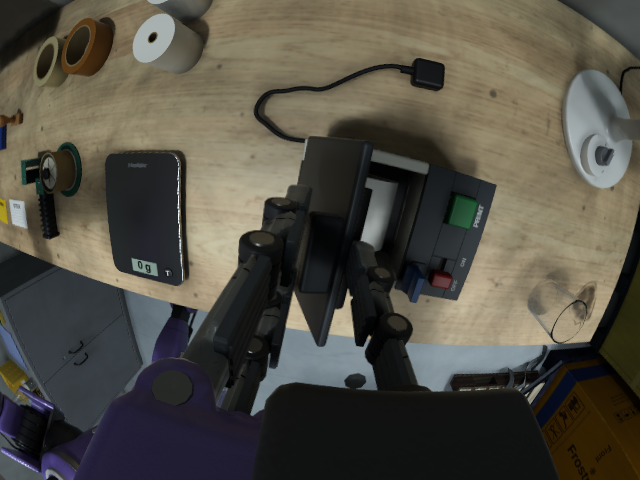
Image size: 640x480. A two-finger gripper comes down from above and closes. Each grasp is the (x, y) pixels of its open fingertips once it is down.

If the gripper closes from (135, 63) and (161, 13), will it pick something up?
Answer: No

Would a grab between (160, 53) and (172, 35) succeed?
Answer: No

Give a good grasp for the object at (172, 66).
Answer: [[149, 71], [182, 16]]

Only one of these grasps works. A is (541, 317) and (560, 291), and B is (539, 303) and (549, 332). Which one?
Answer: B

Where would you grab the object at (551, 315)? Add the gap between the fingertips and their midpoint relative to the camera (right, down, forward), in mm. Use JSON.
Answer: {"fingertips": [[535, 324], [572, 284]], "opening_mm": 89, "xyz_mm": [372, 103, 326]}

